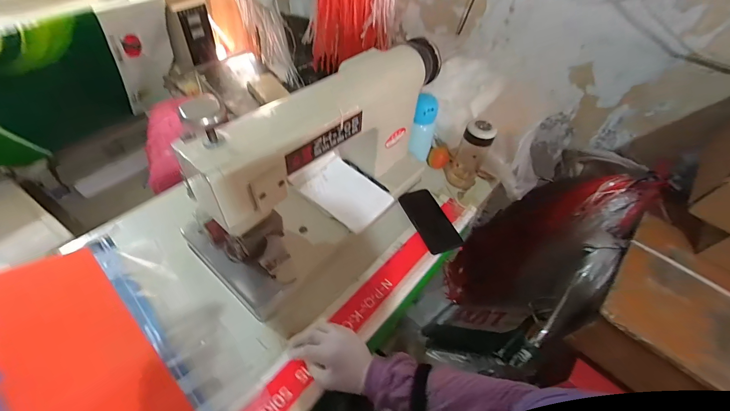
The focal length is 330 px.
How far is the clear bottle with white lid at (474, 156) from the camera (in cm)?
78.0
